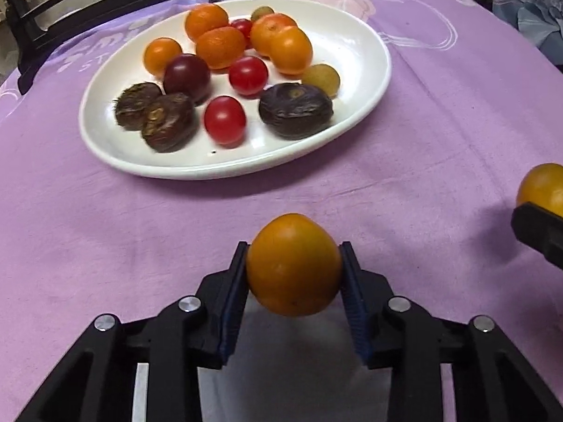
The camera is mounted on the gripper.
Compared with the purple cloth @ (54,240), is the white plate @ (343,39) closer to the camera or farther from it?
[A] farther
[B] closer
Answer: A
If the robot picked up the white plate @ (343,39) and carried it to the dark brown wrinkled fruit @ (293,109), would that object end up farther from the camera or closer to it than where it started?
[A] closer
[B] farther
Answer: A
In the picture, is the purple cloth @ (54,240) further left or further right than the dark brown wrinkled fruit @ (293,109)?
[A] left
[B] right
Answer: A
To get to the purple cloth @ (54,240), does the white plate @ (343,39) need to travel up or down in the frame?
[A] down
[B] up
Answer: A
